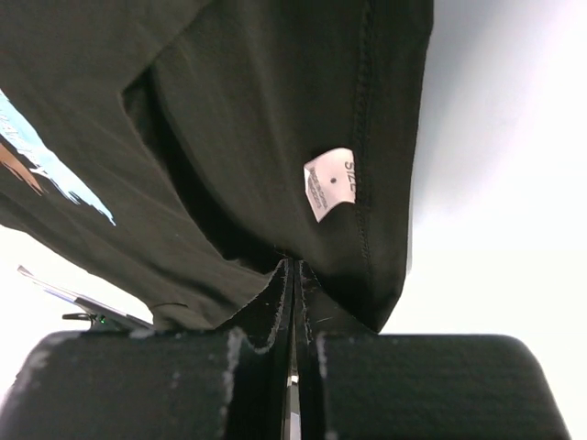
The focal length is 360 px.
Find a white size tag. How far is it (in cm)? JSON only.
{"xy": [328, 174], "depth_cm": 13.3}
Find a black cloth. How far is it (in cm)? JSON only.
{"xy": [188, 110], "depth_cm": 14.6}
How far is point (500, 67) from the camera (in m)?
0.09
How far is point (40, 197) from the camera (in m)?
0.31
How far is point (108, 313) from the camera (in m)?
0.60
